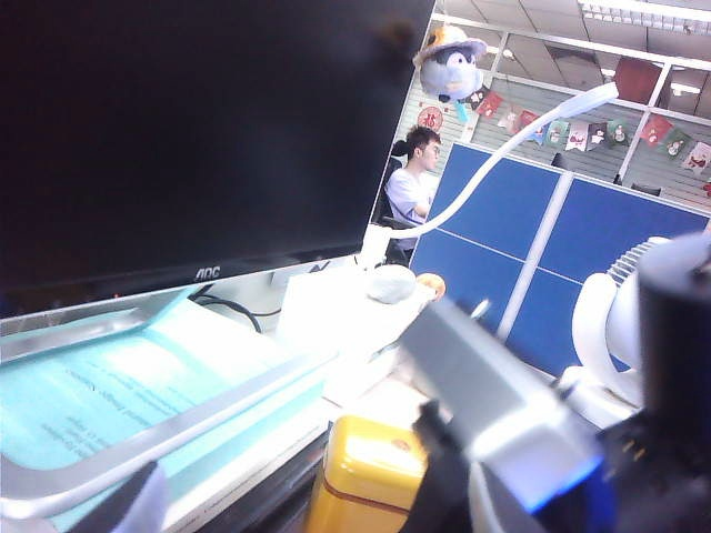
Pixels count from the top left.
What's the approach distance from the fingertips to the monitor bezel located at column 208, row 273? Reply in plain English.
Moving straight along its axis, the tool tip reaches the level of the monitor bezel located at column 208, row 273 after 0.236 meters.

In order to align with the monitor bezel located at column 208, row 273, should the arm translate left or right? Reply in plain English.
To grasp the monitor bezel located at column 208, row 273, the jaws have to slide left.

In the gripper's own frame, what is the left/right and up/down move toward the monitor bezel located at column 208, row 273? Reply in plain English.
The alignment correction needed for the monitor bezel located at column 208, row 273 in the tool frame is 0.101 meters to the left and 0.093 meters down.

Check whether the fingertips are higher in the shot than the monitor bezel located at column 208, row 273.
No.

